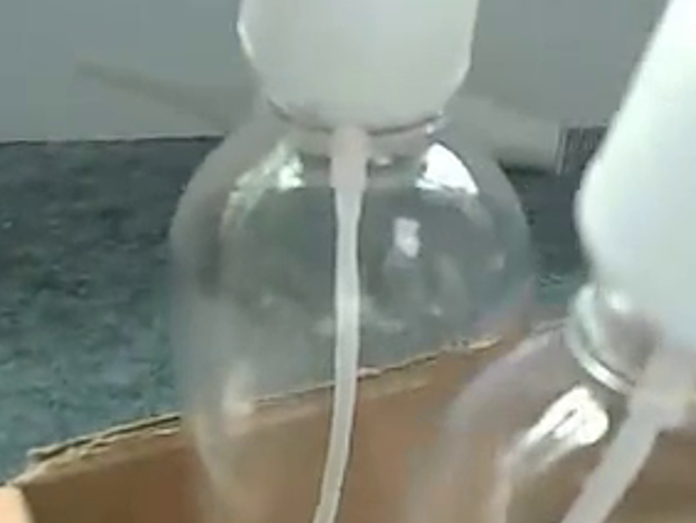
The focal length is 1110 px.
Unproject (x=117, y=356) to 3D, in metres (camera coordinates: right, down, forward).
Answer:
(-0.051, 0.021, 0.253)

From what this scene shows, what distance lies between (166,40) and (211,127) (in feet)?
0.10

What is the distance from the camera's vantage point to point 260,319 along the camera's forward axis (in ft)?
0.39

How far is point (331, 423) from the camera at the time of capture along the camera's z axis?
0.12m

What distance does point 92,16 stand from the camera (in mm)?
340

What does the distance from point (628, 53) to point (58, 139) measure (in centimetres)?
18.3

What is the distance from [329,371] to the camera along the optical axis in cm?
12.0

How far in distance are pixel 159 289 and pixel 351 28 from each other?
0.18 m

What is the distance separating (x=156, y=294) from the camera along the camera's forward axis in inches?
10.85

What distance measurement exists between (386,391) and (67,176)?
22.6 cm

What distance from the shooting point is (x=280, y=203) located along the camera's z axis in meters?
0.12

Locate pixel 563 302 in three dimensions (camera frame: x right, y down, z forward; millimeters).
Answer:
(55, 10, 278)

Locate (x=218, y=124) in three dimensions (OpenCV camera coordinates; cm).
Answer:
(-4.0, -4.2, 36.1)

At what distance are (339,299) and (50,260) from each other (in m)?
0.19

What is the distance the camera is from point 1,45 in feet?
1.12

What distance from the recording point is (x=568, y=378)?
84mm

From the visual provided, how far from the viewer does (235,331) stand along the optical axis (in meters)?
0.12
